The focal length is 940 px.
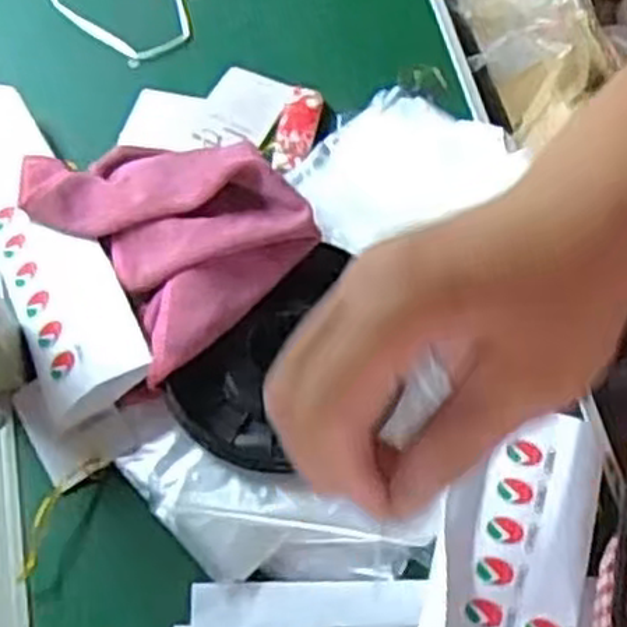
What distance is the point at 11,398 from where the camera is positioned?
56.3cm

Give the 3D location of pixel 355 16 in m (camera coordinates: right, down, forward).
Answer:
(0.035, -0.241, 0.762)

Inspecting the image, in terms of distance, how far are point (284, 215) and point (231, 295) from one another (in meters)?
0.058

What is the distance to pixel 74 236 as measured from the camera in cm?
57.0

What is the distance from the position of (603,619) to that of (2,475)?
32.9cm

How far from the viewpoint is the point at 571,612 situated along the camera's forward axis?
0.483m

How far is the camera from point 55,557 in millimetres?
507

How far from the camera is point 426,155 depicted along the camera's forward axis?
62.1 cm

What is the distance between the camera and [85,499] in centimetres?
52.5

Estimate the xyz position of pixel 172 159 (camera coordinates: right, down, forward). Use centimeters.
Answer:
(-8.6, -9.5, 59.0)

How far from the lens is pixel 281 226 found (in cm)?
55.6

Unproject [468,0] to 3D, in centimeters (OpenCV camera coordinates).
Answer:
(12.0, -24.0, 71.5)

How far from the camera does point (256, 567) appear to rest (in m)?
0.510

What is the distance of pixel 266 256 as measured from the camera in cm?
55.3
